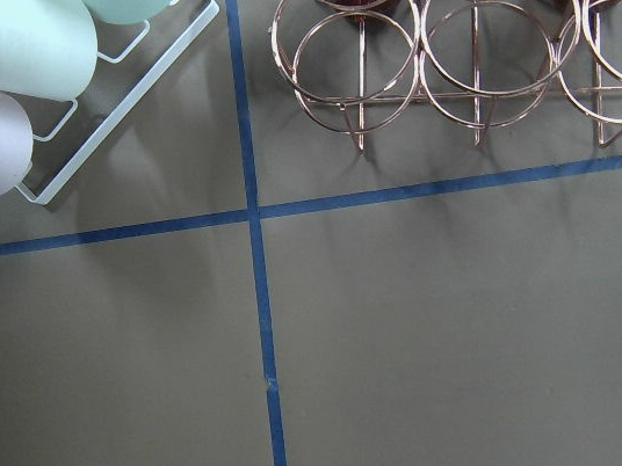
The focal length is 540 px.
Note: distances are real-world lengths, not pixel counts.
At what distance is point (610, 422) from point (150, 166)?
405 millimetres

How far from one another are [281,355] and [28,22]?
28.0cm

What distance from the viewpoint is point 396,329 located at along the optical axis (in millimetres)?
405

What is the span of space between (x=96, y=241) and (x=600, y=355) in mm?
404

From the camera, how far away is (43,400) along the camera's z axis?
1.488 feet

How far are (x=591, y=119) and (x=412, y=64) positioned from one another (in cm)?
14.0

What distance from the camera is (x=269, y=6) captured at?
45.3 centimetres

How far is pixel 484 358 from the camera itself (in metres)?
0.391

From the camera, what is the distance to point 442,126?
0.416 metres

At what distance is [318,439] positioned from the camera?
0.407 meters

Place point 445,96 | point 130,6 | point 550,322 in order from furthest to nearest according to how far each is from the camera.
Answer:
point 445,96, point 550,322, point 130,6

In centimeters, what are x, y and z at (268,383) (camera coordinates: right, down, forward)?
(-3.3, 11.8, 41.9)

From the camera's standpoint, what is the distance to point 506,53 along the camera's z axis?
0.412 meters

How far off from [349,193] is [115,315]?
0.218m

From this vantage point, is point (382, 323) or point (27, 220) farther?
point (27, 220)

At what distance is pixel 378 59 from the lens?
43.0cm

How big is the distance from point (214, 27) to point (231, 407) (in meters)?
0.312

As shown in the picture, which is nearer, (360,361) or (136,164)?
(360,361)

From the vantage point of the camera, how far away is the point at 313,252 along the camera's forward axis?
424 millimetres

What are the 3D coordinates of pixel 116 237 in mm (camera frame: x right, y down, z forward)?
(-162, 4, 457)

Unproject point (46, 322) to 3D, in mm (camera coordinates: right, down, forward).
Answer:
(-222, 76, 460)

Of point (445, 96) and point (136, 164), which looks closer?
point (445, 96)

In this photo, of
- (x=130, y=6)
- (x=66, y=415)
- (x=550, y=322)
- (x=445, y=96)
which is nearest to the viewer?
(x=130, y=6)
